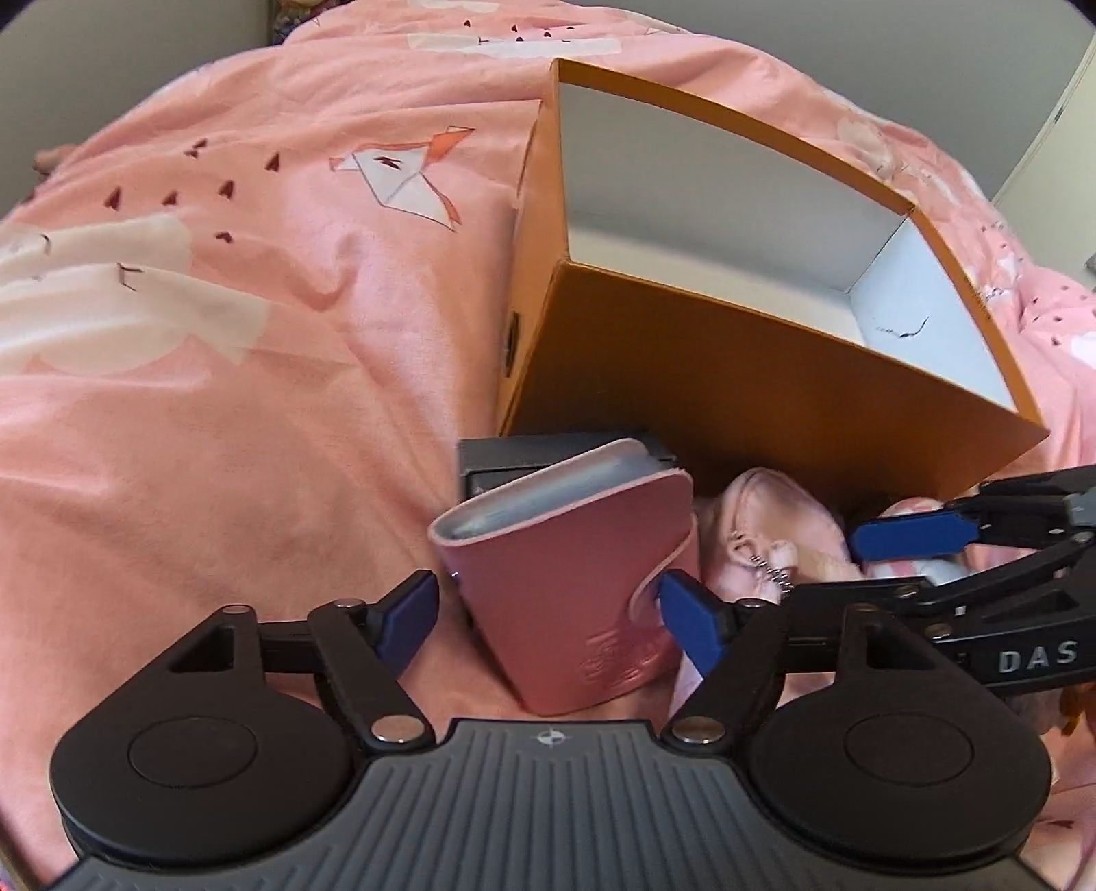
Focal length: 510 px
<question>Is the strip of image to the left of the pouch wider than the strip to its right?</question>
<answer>yes</answer>
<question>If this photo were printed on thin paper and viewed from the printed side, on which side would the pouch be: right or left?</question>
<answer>right</answer>
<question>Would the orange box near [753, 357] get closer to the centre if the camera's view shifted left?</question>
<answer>no</answer>
